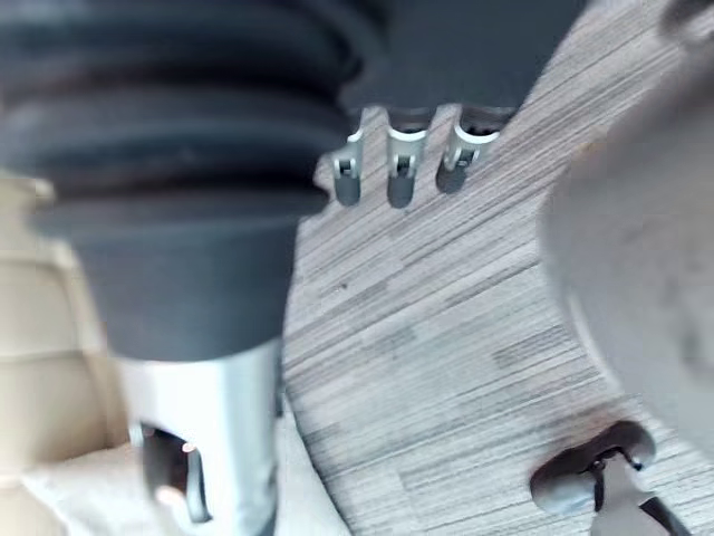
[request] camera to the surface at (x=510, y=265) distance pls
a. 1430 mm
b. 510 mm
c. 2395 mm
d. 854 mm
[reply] b. 510 mm
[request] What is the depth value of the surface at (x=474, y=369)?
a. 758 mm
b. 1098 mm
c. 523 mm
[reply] c. 523 mm
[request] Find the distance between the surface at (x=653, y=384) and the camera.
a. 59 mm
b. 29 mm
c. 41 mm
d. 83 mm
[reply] d. 83 mm
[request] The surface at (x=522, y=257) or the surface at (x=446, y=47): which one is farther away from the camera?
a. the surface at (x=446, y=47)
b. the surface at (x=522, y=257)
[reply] b. the surface at (x=522, y=257)
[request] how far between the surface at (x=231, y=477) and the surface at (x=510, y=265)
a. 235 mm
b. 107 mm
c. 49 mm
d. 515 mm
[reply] d. 515 mm
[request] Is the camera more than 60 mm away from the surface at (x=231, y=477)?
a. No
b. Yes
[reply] b. Yes
